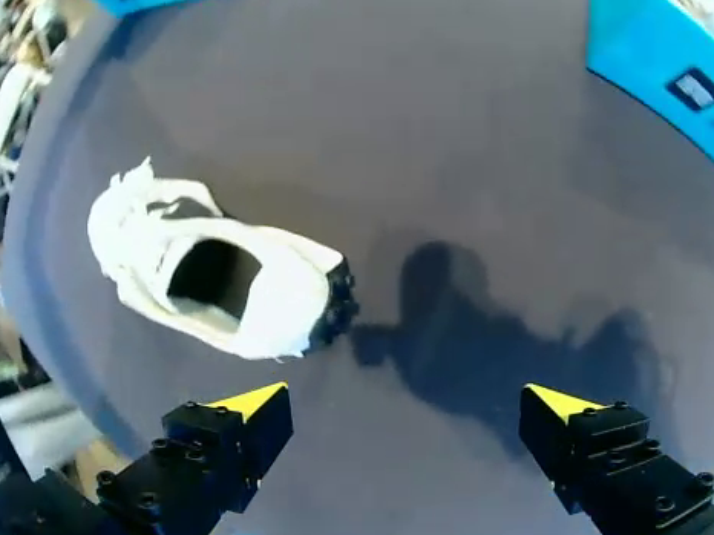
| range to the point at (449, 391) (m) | 0.251 |
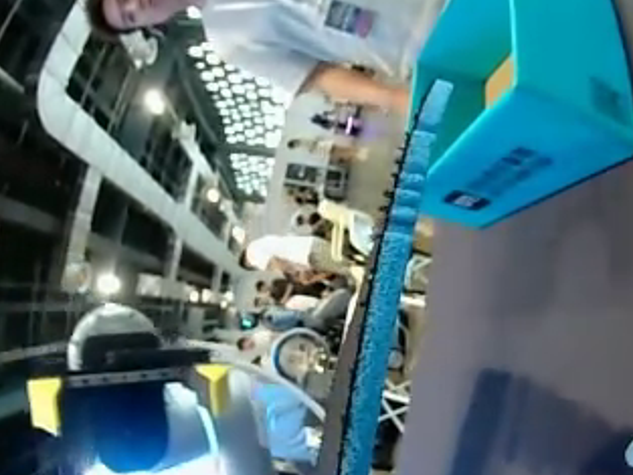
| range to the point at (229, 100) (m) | 8.031 |
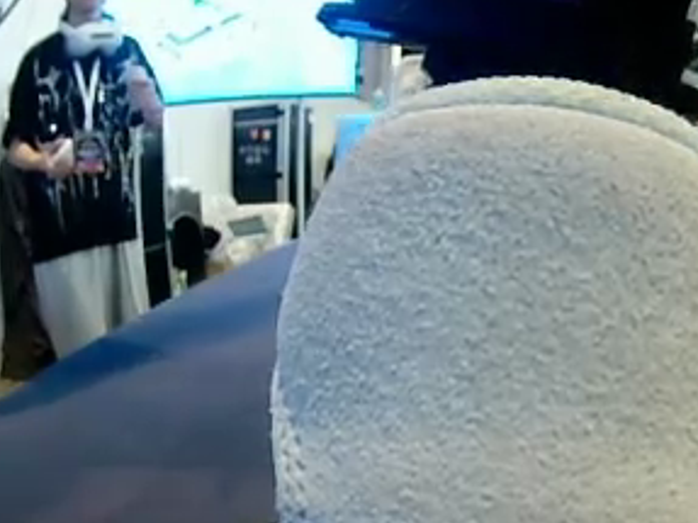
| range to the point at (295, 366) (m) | 0.068 |
